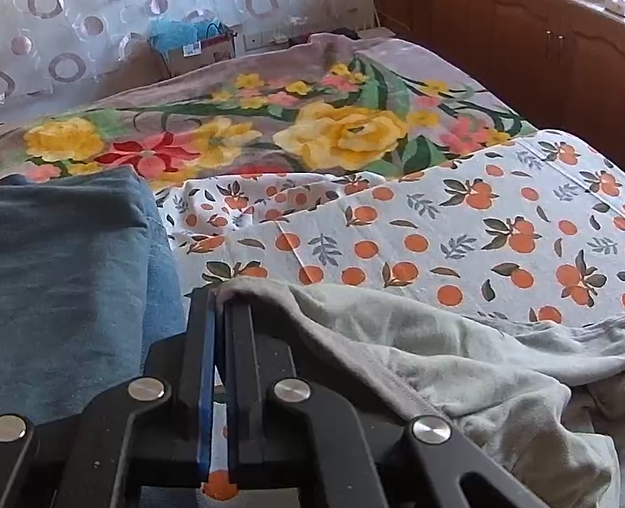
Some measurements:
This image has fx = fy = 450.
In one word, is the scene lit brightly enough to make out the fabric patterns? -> Yes
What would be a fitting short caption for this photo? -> Gripper handling laundry on a bed
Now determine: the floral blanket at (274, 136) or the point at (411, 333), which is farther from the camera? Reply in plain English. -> The more distant is the floral blanket at (274, 136).
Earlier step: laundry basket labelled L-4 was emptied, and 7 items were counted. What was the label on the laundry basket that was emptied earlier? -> L-4
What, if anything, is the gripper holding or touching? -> The gripper is holding the edge of a pale grey-green piece of fabric.
